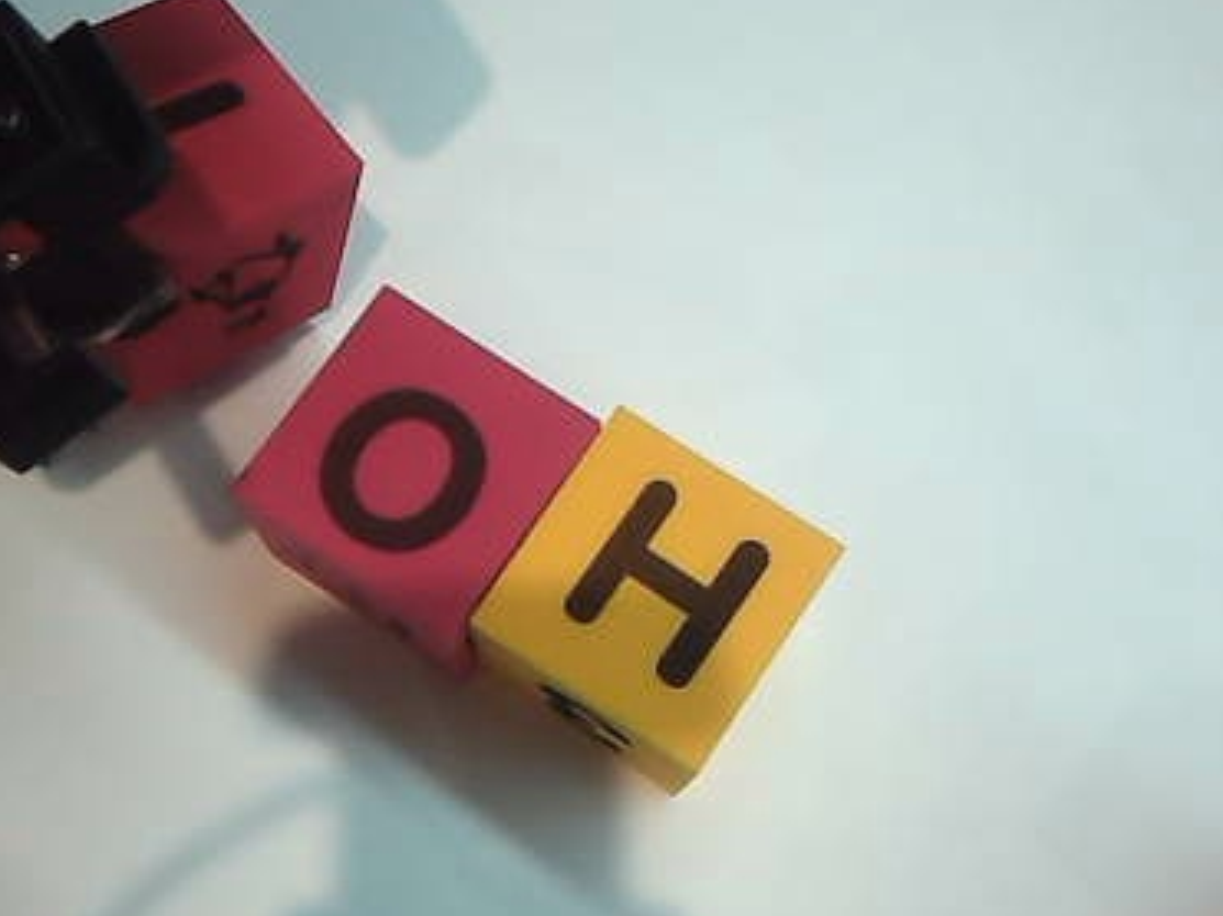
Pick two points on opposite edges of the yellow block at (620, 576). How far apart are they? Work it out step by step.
True size ~ 4.8 cm
Edges: (539, 522), (761, 670)
Apparent size = sqrt((761 - 539)**2 + (670 - 522)**2) = 267 px
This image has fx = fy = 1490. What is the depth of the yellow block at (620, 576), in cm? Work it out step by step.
Distance = focal length * true size / apparent size = 1490 * 4.8 / 267 = 26.8 cm
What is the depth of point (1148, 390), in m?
0.333
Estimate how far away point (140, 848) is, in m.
0.308
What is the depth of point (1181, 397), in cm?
33.3
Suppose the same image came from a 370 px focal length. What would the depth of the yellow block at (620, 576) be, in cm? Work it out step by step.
Distance = focal length * true size / apparent size = 370 * 4.8 / 267 = 6.7 cm
